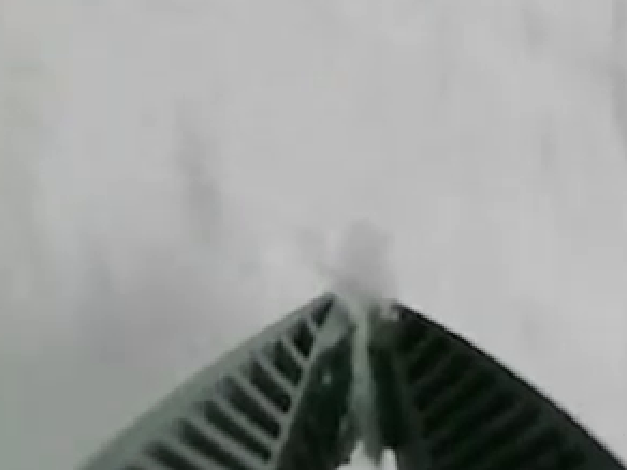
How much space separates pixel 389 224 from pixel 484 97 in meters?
0.032

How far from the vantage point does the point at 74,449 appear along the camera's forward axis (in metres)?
0.201

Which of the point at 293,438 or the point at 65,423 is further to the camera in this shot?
the point at 65,423

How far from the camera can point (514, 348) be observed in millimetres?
189

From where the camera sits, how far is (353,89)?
0.203 m

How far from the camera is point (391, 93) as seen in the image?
7.92 inches

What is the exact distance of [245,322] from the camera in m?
0.199

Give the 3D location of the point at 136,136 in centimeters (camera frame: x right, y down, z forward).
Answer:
(-3.7, -2.1, 20.9)

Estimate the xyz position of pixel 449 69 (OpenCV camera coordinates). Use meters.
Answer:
(0.028, -0.034, 0.199)

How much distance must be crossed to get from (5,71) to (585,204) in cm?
12.7

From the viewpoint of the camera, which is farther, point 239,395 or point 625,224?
point 625,224

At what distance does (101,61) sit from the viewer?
213 mm

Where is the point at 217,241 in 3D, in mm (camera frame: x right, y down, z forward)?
(-19, 1, 203)

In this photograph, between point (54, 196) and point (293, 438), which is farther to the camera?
point (54, 196)

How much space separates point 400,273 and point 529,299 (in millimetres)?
26

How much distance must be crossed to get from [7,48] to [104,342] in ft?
0.224

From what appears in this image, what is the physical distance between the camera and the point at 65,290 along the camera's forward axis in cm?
20.7

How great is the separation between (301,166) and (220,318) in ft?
0.113

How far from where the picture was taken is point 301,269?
0.199 metres

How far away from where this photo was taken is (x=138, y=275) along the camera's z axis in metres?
0.205

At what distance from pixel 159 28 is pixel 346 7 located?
0.135ft
